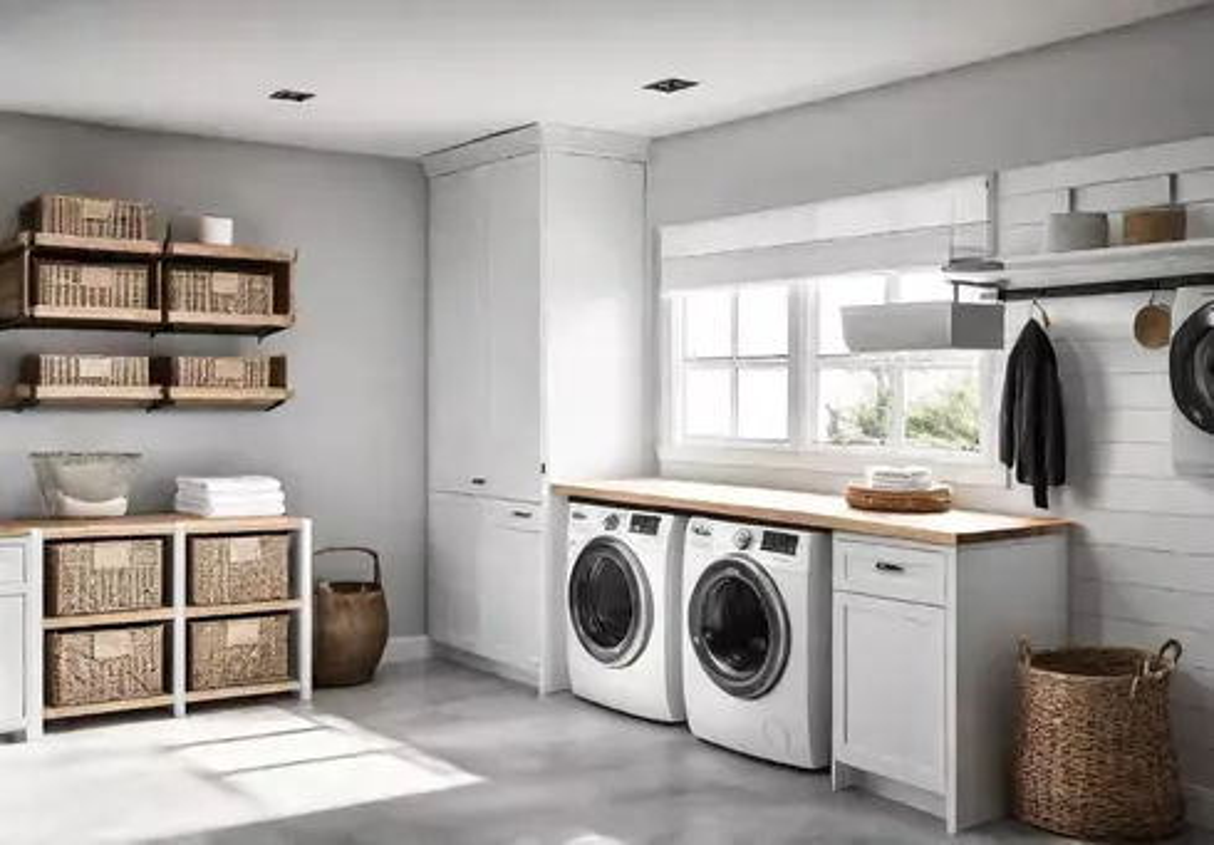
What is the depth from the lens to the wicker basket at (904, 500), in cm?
462.9
